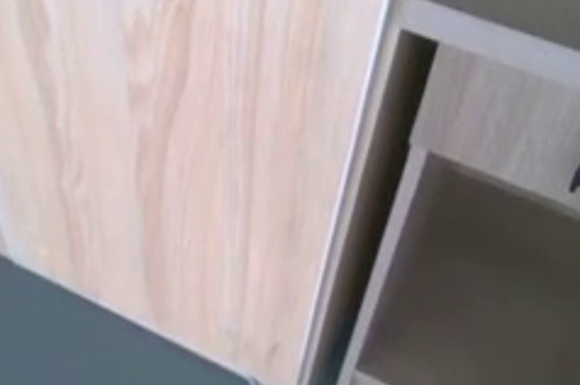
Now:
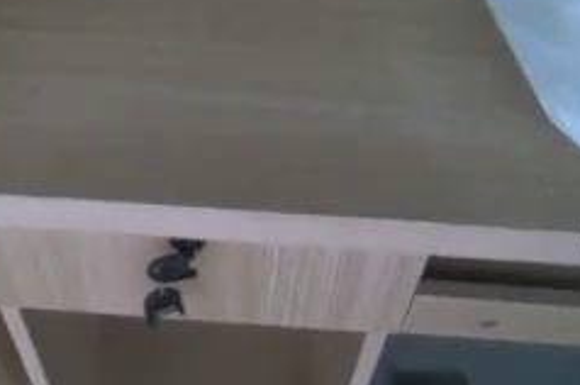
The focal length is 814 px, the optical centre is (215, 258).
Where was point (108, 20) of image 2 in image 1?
out of view
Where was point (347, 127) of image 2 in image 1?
out of view
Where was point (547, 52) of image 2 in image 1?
out of view
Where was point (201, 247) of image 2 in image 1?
out of view
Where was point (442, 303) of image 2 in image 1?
out of view
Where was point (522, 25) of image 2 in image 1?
out of view
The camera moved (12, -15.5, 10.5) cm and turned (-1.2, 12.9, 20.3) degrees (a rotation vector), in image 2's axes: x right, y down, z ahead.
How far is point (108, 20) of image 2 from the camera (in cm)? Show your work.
Match in image 1: out of view, so can't triangulate
Depth by eye: about 49.8 cm
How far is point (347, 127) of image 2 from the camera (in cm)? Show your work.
Match in image 1: out of view, so can't triangulate
Depth by eye: about 45.3 cm
